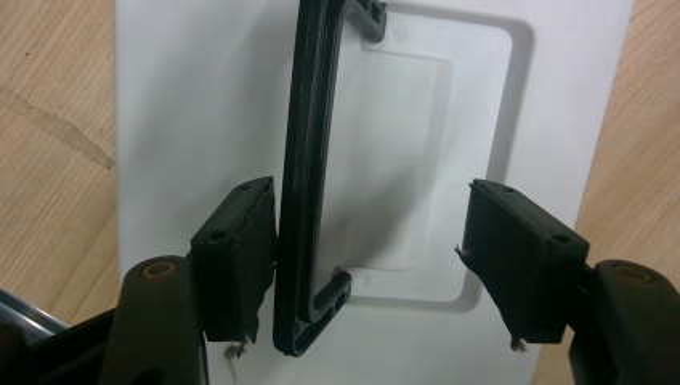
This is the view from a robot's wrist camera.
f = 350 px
How far away from the viewer does the lid near <199, 97> sit, in cm? Digits only.
=> 13.5
I need to know: is pixel <44, 60> nearer the camera than the black plastic handle near <313, 175> is?
=> Nope
Which one is farther, camera-wise: pixel <217, 271> or pixel <457, 69>?
=> pixel <457, 69>
